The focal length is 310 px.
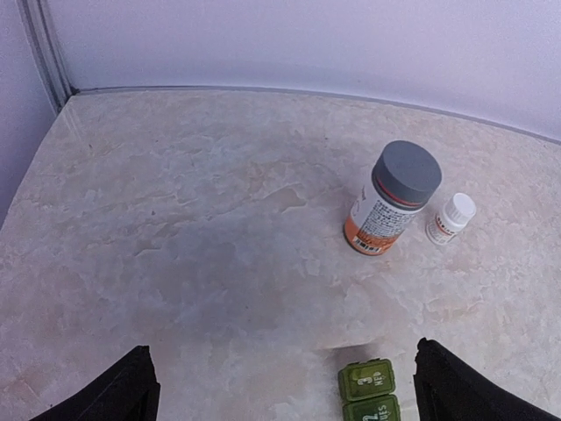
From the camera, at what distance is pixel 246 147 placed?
357 mm

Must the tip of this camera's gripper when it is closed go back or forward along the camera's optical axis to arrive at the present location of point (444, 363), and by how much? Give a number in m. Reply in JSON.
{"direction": "back", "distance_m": 0.020}

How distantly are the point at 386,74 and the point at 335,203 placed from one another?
10.39 inches

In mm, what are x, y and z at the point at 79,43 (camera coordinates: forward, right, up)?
(349, -304, 252)

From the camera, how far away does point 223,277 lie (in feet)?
0.87

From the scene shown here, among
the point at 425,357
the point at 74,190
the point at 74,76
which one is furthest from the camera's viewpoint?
the point at 74,76

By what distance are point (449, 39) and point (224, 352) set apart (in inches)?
19.97

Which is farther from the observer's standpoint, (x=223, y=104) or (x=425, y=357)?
(x=223, y=104)

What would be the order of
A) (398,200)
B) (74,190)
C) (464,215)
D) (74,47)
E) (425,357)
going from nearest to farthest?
(425,357), (398,200), (464,215), (74,190), (74,47)

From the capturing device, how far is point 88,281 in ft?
0.80

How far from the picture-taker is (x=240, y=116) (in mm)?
388

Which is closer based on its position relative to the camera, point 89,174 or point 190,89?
point 89,174

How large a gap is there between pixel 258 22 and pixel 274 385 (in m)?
0.42

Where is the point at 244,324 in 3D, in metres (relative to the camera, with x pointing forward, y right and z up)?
(0.245, -0.031, -0.094)

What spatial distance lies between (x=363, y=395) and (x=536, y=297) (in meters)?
0.27

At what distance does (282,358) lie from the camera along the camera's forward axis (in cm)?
23.2

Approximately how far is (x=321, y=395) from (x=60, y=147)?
41.0 cm

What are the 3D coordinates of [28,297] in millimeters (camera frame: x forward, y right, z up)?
(222, -245, -84)

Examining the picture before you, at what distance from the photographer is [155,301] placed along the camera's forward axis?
0.24m

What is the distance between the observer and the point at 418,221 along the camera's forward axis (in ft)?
1.07

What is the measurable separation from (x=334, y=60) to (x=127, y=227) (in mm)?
363

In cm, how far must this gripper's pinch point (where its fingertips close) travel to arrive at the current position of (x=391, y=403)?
16.2

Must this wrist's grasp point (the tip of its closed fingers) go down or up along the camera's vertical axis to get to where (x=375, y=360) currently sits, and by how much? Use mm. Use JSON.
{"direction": "down", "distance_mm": 66}

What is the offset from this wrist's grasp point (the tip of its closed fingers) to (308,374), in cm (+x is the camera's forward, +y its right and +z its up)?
(13.2, 2.1, -8.1)

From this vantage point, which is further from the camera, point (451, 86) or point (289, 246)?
point (451, 86)

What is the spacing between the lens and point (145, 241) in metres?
0.28

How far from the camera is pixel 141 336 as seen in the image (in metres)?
0.23
